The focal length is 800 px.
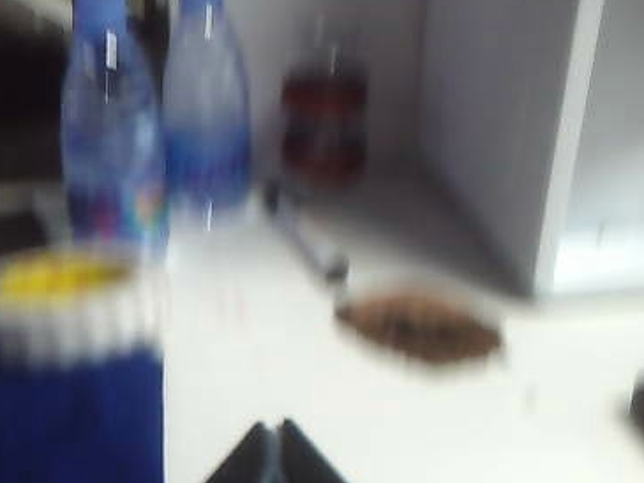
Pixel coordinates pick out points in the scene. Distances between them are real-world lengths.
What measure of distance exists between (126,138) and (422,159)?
0.866ft

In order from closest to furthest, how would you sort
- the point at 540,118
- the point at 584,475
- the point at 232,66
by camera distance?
the point at 584,475, the point at 540,118, the point at 232,66

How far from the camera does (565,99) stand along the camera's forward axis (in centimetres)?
42.9

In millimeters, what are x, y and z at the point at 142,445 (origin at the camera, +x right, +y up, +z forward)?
(-77, -87, 338)

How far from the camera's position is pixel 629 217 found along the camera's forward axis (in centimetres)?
51.3

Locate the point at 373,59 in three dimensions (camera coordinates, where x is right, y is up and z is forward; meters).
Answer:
(0.040, 0.143, 0.632)

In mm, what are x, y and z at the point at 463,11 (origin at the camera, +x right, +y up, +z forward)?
(95, 156, 550)

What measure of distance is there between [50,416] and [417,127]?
0.407m

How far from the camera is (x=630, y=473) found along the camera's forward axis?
36.3 centimetres

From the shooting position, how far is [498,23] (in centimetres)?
49.8

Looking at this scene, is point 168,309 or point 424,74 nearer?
point 168,309

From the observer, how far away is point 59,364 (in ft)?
1.293

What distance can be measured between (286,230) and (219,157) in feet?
0.233

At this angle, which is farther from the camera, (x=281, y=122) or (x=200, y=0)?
(x=281, y=122)

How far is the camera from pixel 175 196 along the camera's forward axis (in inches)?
22.90

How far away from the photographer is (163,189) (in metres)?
0.536

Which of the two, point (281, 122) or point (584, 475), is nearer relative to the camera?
point (584, 475)

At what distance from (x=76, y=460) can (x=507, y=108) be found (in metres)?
0.322

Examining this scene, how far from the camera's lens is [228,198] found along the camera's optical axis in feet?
1.946

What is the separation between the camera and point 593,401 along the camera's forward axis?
409 mm

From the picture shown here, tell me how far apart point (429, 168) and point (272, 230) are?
0.147 meters

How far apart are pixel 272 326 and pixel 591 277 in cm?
19.1

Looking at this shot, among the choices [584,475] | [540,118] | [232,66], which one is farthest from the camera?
[232,66]
